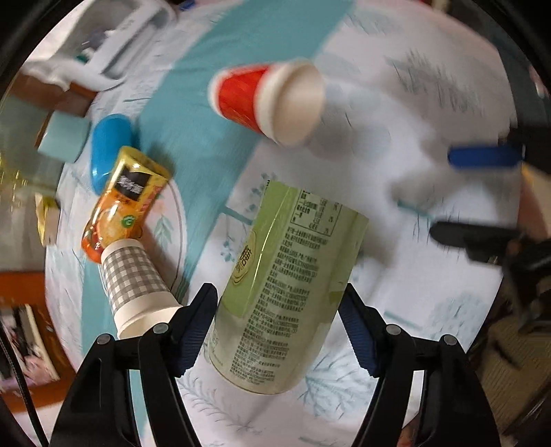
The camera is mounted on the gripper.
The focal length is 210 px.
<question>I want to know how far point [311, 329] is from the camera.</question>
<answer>8.4 centimetres</answer>
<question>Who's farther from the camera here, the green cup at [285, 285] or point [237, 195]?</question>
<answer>point [237, 195]</answer>
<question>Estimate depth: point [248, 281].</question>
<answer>8.9 centimetres</answer>
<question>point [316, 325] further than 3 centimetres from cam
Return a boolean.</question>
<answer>true</answer>
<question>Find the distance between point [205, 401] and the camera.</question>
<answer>17.6 centimetres</answer>
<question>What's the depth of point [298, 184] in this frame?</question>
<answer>16.7 centimetres</answer>
